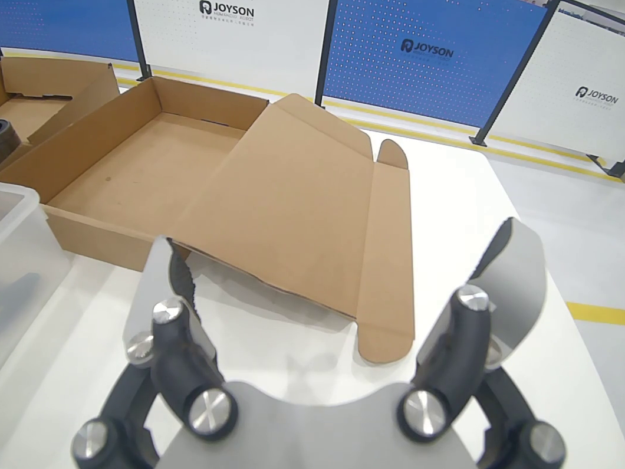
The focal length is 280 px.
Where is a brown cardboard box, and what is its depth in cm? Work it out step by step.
Position in the image: (280, 192)
Edges: (65, 129), (411, 256)
Size in the image = √((411 - 65)² + (256 - 129)²) = 369 px
True size ≈ 48.4 cm
Distance from the camera = focal length · true size / size in the image = 280 · 48.4 / 369 = 36.7 cm
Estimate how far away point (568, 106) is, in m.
2.206
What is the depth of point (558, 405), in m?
0.270
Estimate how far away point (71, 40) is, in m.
2.162
